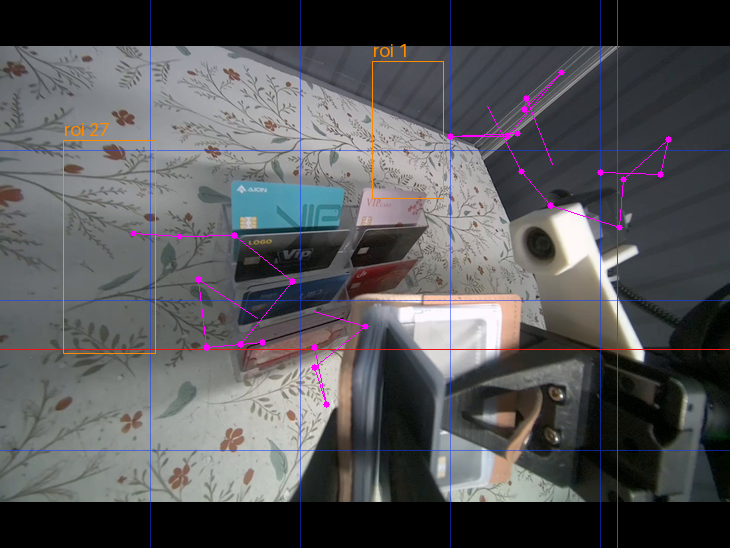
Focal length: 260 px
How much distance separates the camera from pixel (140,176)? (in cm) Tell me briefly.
Maybe 23.5 cm.
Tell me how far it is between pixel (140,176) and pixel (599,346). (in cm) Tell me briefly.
Roughly 37.3 cm.
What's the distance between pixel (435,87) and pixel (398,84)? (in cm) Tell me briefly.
~8.7 cm
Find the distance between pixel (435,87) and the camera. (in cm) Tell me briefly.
Close to 53.7 cm.
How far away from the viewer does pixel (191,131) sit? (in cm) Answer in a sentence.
I'd say 27.6 cm.
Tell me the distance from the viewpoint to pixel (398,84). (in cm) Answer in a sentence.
Pixel (398,84) sits about 50.9 cm away.
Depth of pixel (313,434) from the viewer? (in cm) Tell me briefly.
Looks like 23.8 cm.
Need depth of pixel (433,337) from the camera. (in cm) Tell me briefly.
Roughly 13.2 cm.
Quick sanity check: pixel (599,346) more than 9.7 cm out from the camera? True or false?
true
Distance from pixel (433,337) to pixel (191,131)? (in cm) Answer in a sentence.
It comes to 31.7 cm.
